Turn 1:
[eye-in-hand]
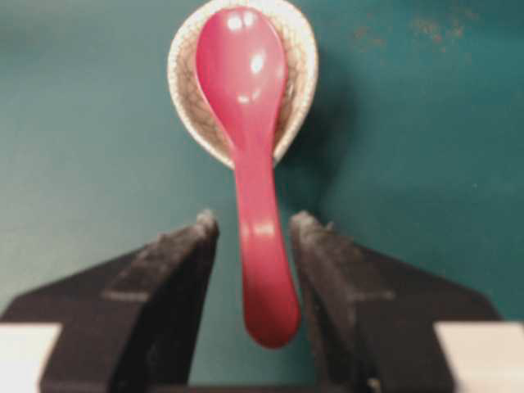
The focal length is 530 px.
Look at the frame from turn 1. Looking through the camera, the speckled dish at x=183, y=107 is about 228mm away.
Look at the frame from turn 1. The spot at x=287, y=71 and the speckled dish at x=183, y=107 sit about 47mm from each other.
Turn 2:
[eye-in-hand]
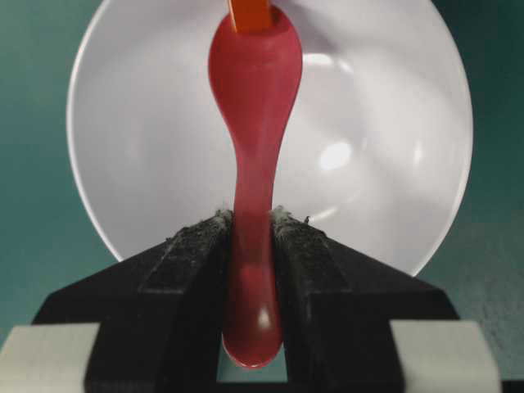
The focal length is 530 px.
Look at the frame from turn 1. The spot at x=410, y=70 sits 240mm from the camera.
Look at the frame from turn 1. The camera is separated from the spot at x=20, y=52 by 297mm.
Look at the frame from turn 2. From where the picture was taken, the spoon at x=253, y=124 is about 170mm away.
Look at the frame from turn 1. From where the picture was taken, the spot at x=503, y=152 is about 214mm away.
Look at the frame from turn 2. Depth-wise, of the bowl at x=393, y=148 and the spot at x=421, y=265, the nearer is the spot at x=421, y=265.
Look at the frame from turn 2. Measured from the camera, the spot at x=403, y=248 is 203mm away.
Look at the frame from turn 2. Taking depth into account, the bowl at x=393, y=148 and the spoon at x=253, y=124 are 81mm apart.
